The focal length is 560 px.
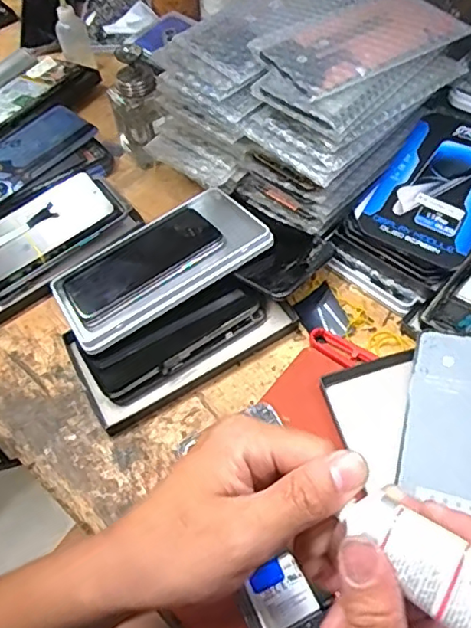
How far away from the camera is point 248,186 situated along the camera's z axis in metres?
0.523

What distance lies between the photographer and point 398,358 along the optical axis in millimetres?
435

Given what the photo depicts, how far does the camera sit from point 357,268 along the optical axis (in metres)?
0.494

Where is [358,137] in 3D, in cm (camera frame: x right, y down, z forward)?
(9.9, -14.1, 43.6)

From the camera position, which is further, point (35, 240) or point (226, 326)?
point (35, 240)

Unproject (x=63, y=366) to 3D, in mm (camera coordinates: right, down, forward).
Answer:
(-141, 42, 466)

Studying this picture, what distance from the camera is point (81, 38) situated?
68.0cm

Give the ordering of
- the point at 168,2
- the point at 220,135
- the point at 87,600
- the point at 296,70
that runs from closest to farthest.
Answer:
1. the point at 87,600
2. the point at 296,70
3. the point at 220,135
4. the point at 168,2

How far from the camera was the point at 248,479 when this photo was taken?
27.0cm

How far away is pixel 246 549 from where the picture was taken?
0.250m

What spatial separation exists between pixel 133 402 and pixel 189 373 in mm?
48

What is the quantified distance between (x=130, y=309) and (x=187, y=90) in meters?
0.193

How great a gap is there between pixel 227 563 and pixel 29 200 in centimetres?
41.3

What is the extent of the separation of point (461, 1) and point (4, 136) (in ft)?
1.576

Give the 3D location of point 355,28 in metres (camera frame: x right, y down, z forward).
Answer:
(0.101, -0.238, 0.447)

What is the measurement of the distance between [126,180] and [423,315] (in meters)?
0.331

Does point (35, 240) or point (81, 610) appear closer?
point (81, 610)

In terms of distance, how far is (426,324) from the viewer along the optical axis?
44.9 cm

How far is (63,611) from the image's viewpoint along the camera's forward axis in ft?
0.895

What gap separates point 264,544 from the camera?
25.1 cm

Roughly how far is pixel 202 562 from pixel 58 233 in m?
0.350

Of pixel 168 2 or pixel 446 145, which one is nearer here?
pixel 446 145

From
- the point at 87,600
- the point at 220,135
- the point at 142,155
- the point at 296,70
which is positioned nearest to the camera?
the point at 87,600
